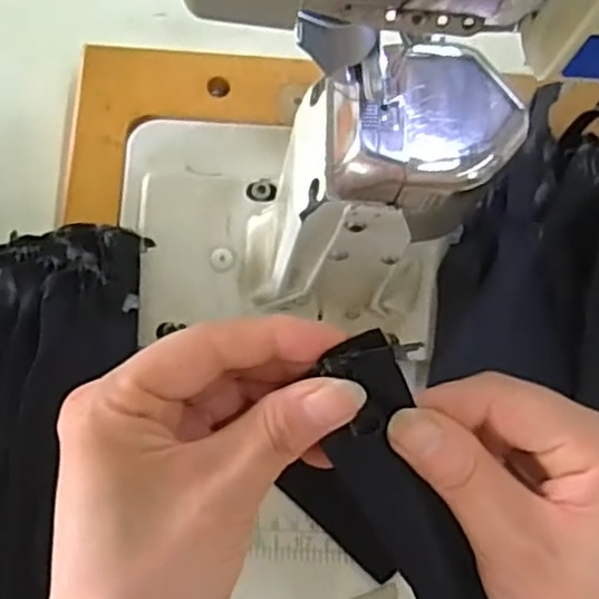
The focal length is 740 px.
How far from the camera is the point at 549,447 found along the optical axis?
0.750 feet

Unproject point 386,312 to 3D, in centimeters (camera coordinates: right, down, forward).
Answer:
(4.5, 0.7, 39.7)

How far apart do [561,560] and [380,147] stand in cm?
13.9

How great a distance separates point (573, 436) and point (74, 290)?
0.225 metres

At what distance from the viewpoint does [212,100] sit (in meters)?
0.452

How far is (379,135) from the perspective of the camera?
0.804 feet

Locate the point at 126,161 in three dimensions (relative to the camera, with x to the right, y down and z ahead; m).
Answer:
(-0.104, -0.082, 0.435)

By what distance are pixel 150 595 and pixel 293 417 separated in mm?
65

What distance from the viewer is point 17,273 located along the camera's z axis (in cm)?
33.3

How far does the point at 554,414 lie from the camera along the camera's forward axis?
22.9 centimetres

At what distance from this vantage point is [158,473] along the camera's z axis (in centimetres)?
21.7

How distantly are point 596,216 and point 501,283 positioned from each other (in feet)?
0.207

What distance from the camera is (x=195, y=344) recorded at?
0.226 meters

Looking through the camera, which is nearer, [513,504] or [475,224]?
[513,504]

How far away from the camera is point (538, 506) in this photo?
0.757 feet

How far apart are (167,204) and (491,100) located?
0.728 ft

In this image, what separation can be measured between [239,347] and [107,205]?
0.751ft

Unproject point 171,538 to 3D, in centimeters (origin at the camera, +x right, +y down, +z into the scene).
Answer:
(-3.7, 6.8, 20.8)

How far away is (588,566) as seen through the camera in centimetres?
22.3

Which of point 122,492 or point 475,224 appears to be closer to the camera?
point 122,492
